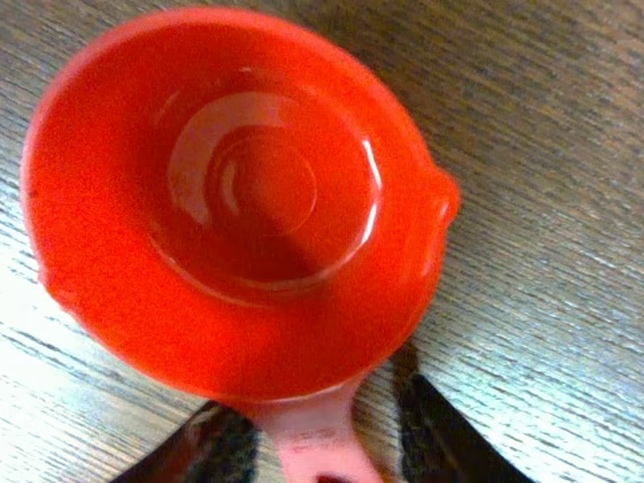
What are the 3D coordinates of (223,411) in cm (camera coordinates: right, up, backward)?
(-1.7, -3.0, -7.6)

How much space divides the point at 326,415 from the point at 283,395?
0.02 m

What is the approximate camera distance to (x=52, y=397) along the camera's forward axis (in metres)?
0.11

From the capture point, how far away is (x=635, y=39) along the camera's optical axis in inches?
2.98

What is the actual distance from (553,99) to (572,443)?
0.08 metres

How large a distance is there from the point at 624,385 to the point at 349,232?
69 millimetres

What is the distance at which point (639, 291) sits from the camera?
8.6cm

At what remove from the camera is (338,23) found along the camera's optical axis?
0.271 feet

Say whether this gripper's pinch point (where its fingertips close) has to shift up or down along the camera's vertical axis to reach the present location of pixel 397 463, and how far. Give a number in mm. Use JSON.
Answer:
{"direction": "down", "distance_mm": 20}

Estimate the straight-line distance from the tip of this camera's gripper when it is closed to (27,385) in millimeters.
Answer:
81

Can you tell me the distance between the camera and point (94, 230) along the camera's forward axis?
0.08m

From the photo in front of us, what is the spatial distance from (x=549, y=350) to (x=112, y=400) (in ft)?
0.35

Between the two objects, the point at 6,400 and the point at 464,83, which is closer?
the point at 464,83

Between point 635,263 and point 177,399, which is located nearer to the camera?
point 635,263

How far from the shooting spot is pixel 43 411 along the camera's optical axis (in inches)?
4.55

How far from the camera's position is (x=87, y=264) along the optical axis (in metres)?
0.08

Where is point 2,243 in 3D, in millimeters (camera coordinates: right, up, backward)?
(-75, 0, -104)

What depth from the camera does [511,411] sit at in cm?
9.7

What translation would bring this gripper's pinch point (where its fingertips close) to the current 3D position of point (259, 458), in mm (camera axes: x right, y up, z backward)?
(-18, -19, -12)

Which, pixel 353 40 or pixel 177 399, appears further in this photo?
pixel 177 399

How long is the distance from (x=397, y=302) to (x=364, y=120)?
3.4cm

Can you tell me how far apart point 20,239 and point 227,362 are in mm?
61

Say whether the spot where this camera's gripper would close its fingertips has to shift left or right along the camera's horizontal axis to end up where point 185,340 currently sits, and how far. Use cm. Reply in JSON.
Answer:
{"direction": "left", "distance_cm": 2.9}

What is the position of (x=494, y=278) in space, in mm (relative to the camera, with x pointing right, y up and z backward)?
(36, -8, -90)

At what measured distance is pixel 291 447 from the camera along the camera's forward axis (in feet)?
0.32
